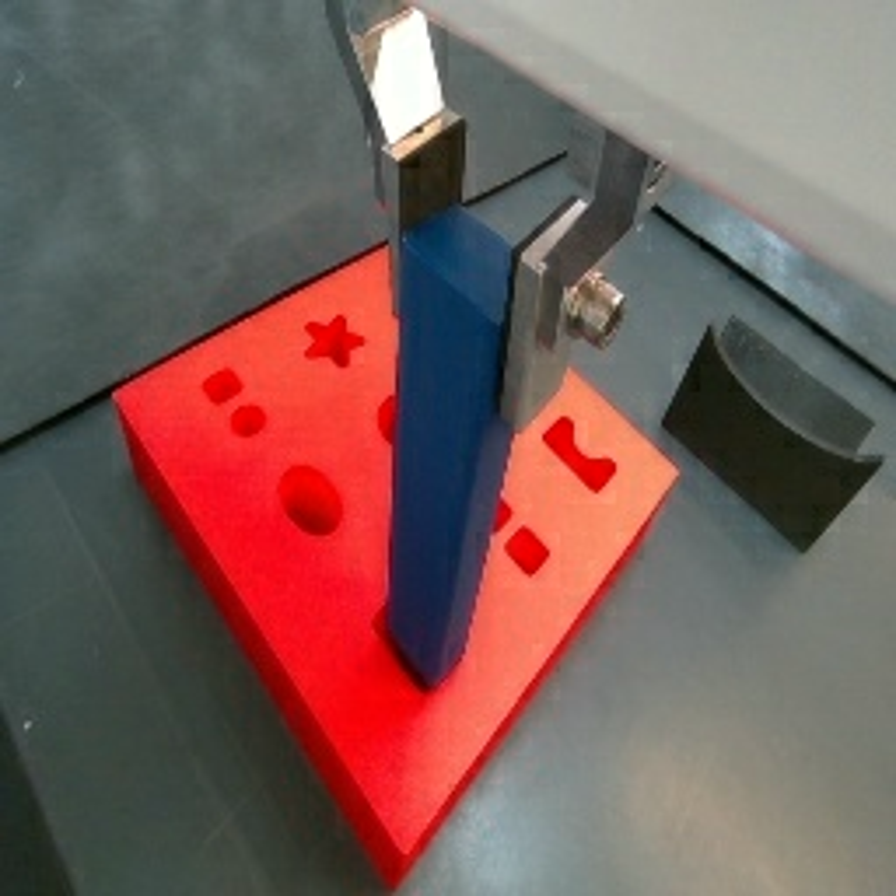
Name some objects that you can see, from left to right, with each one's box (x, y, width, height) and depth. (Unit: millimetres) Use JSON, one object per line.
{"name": "red shape sorting board", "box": [116, 252, 560, 634], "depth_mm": 288}
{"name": "black curved block", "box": [662, 318, 220, 232], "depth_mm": 364}

